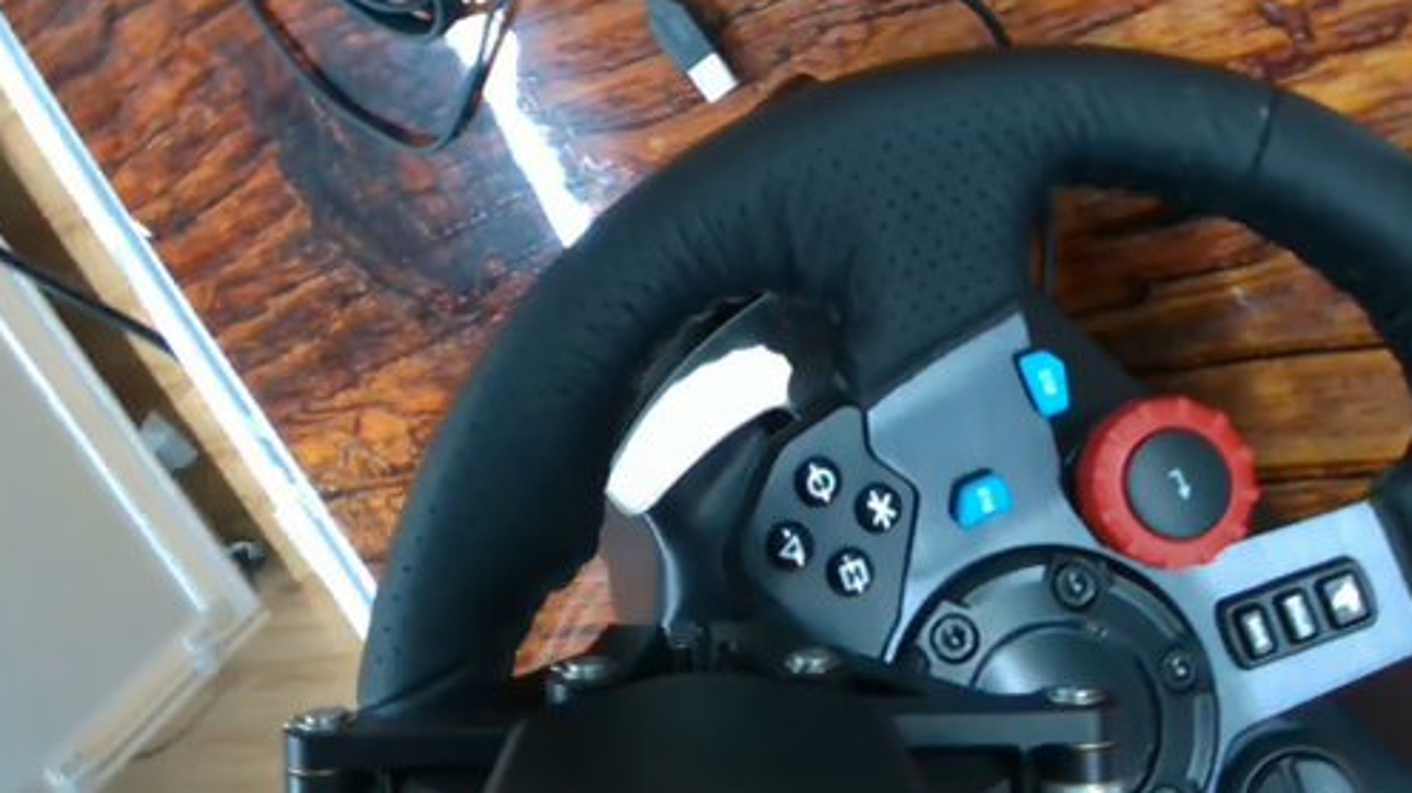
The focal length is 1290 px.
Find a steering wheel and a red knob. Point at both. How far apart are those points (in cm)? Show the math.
Steering wheel: pixel (854, 206), depth ≈ 25.4 cm
Red knob: pixel (1165, 480), depth ≈ 25.9 cm
Offset across the image ≈ 8.3 cm
Depth offset = 25.9 - 25.4 = 0.5 cm
Straight-line distance = sqrt(offset across the image^2 + depth offset^2) = sqrt(8.3^2 + 0.5^2) = 8.3 cm
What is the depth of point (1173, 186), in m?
0.268
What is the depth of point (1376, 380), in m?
0.375
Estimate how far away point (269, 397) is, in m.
0.592
